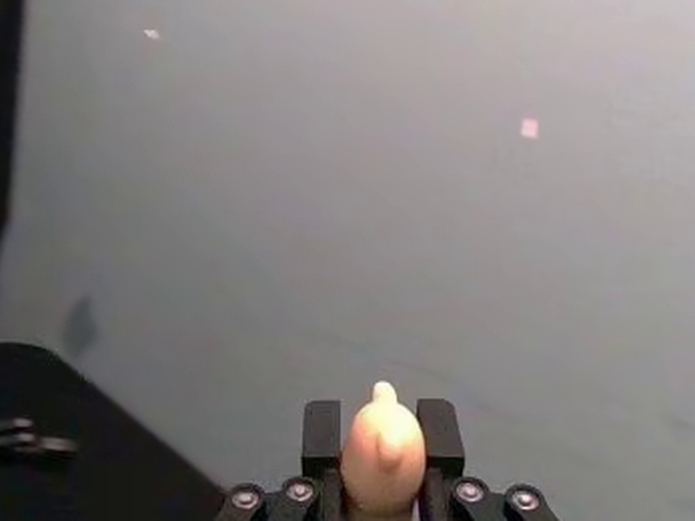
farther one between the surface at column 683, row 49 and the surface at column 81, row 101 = The surface at column 81, row 101.
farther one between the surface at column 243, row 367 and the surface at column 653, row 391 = The surface at column 243, row 367.
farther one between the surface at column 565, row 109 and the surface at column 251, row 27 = The surface at column 251, row 27.
